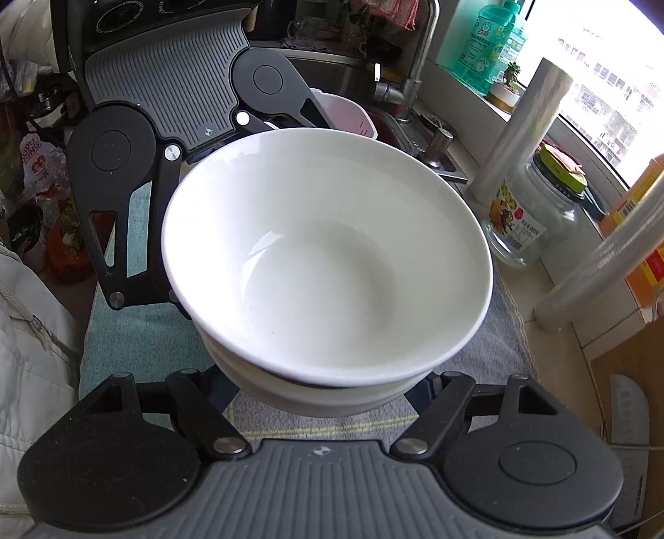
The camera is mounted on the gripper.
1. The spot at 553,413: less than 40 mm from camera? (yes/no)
No.
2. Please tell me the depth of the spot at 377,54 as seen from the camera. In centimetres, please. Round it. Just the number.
68
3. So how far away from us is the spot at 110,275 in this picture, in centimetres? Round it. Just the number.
11
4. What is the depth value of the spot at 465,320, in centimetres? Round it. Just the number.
8
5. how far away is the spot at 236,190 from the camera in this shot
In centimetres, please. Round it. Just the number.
11
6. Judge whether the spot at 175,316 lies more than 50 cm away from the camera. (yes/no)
No.
